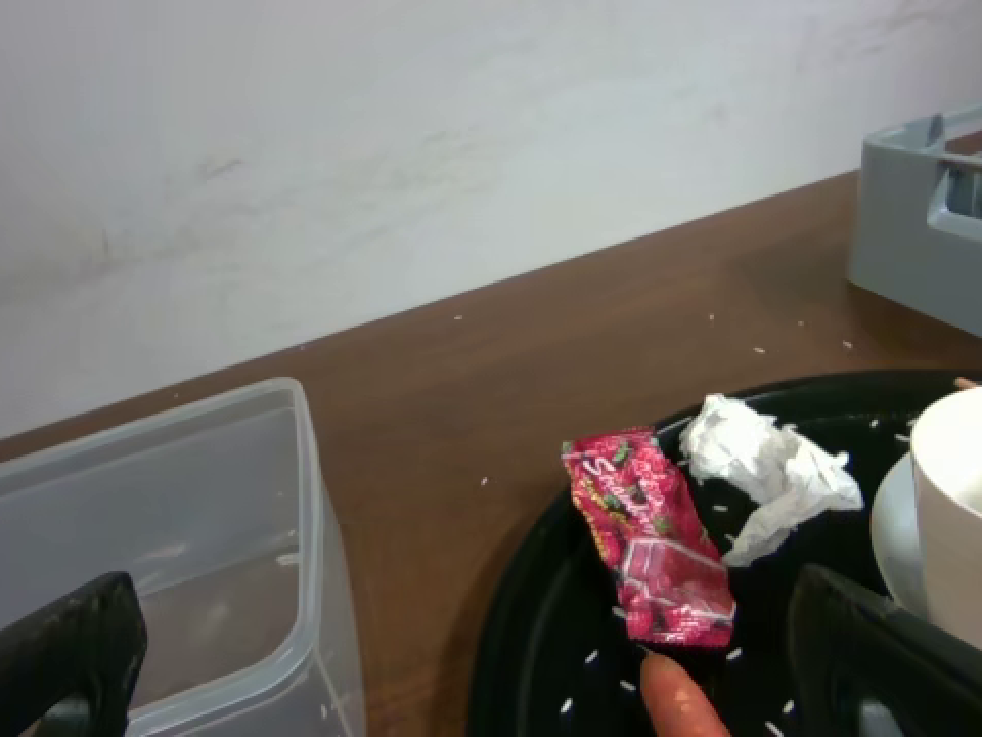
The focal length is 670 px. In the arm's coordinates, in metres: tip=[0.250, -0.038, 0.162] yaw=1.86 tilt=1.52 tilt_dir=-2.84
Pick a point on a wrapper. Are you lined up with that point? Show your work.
Wrapper: at (651, 537)
Going straight down, the gripper lands: below the image
Offset right in the image ≈ 0.052 m
Offset up in the image ≈ 0.164 m
Image right, in the arm's axes = (cos(yaw), sin(yaw)) = (cos(1.86), sin(1.86)) = (-0.285, 0.958)
Image up, in the arm's axes = (-sin(yaw), cos(yaw)) = (-0.958, -0.285)
Move = offset right × image right + offset up × image up = 0.052 × (-0.285, 0.958) + 0.164 × (-0.958, -0.285) = (-0.172, 0.003) m
New position = tip + move = (0.250, -0.038) + (-0.172, 0.003) = (0.078, -0.035) m
Length of the move = √((-0.172)² + 0.003²) = 0.172 m
Lined up (within 0.02 m)? 0.172 ≥ 0.02, so no
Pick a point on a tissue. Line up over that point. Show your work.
Tissue: at (766, 469)
Going straight down, the gripper lands: below the image
Offset right in the image ≈ 0.112 m
Offset up in the image ≈ 0.186 m
Image right, in the arm's axes = (cos(yaw), sin(yaw)) = (cos(1.86), sin(1.86)) = (-0.285, 0.958)
Image up, in the arm's axes = (-sin(yaw), cos(yaw)) = (-0.958, -0.285)
Move = offset right × image right + offset up × image up = 0.112 × (-0.285, 0.958) + 0.186 × (-0.958, -0.285) = (-0.210, 0.054) m
New position = tip + move = (0.250, -0.038) + (-0.210, 0.054) = (0.040, 0.016) m
Length of the move = √((-0.210)² + 0.054²) = 0.217 m
Lined up before moving (within 0.02 m)? 0.217 ≥ 0.02, so no
